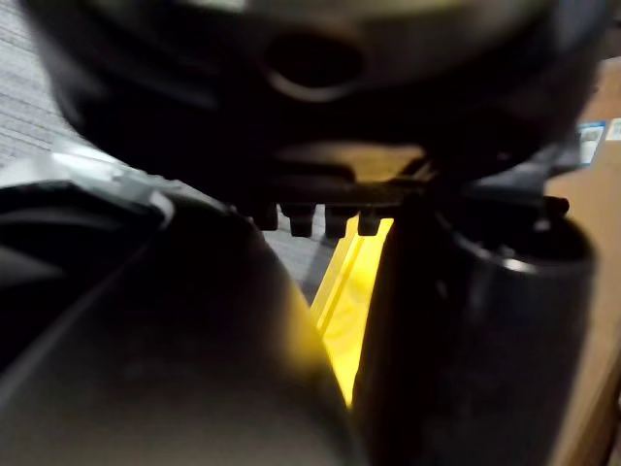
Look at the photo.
* **depth to the surface at (297, 367):** 7.0 centimetres.
* **depth order the surface at (207, 366) vs the surface at (527, 51) - farther:** The surface at (207, 366).
* **range to the surface at (317, 389):** 7.0 centimetres.
* **the surface at (527, 51) to the surface at (467, 296) dist:** 4.0 centimetres.
* **the surface at (467, 296) camera depth:** 5.6 centimetres.
* **the surface at (256, 293) z-depth:** 7.4 centimetres.
* **the surface at (35, 216) depth estimate:** 6.1 centimetres.
* **the surface at (317, 389) ↔ the surface at (256, 293) distance:** 2.8 centimetres.
